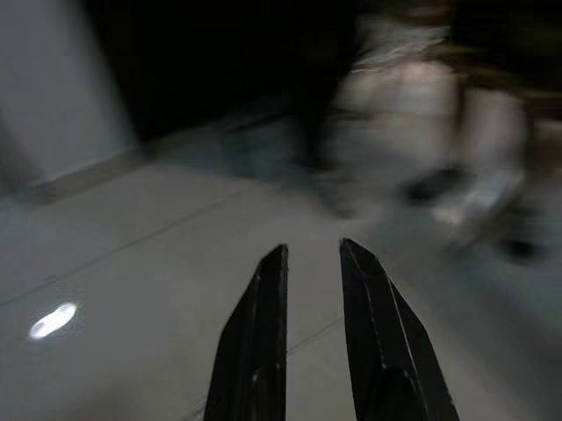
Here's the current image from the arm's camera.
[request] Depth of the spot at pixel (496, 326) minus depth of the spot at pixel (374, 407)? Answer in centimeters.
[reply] 81.8 centimetres
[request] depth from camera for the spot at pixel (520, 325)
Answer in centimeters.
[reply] 88.8 centimetres
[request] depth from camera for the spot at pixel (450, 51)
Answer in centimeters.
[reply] 92.9 centimetres
